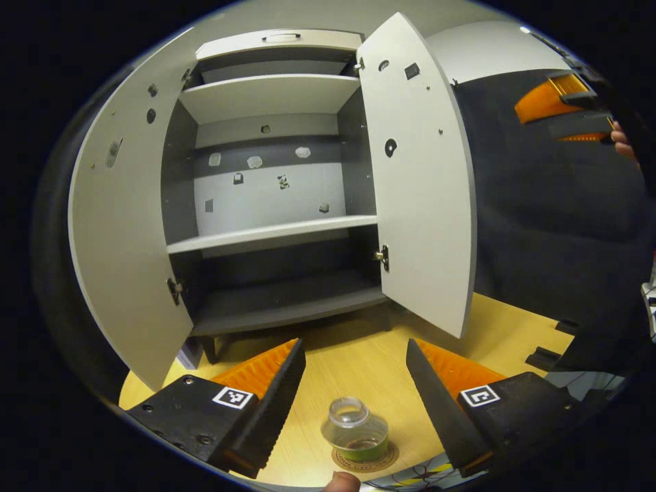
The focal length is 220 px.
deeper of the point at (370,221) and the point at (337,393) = point at (370,221)
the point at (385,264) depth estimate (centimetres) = 44.4
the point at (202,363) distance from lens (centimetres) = 40.8
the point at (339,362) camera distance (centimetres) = 42.3
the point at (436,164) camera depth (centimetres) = 25.4
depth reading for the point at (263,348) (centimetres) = 48.6
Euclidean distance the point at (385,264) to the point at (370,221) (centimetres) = 10.7
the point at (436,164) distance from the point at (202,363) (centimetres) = 67.7
